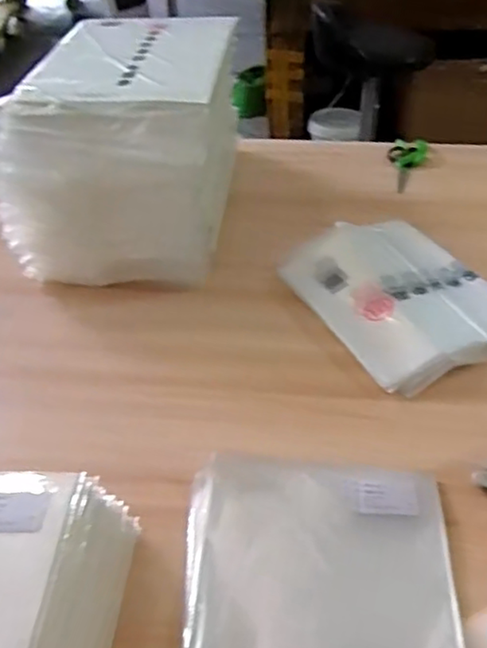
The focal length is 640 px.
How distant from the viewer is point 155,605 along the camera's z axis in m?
0.574

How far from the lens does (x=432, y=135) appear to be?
2.773m

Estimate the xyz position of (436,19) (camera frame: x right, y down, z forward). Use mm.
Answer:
(694, -1086, 2357)

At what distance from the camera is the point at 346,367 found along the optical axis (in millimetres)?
789

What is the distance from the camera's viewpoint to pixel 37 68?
3.198 ft

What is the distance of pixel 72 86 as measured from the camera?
0.912m

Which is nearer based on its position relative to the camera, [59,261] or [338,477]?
[338,477]

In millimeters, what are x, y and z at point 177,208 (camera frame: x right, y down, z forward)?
(-93, -163, 932)

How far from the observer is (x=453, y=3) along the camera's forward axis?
7.504ft

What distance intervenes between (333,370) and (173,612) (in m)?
0.351

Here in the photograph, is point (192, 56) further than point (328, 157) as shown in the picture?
No

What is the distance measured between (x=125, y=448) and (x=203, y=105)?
0.450 meters

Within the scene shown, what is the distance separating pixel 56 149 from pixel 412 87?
2207mm

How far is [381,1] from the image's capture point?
8.028 feet

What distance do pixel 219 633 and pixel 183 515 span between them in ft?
0.448

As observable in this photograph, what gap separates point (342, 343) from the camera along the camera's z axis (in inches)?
32.28

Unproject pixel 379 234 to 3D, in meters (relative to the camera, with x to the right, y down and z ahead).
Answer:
(0.207, -0.136, 0.977)

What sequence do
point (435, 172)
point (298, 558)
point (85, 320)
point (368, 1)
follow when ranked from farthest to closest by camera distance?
1. point (368, 1)
2. point (435, 172)
3. point (85, 320)
4. point (298, 558)

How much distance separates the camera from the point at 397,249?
93.7 cm

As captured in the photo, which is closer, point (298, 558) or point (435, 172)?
point (298, 558)

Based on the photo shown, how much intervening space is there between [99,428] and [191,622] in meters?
0.255

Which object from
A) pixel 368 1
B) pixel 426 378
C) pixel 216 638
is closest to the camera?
pixel 216 638

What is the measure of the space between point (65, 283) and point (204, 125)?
322 millimetres
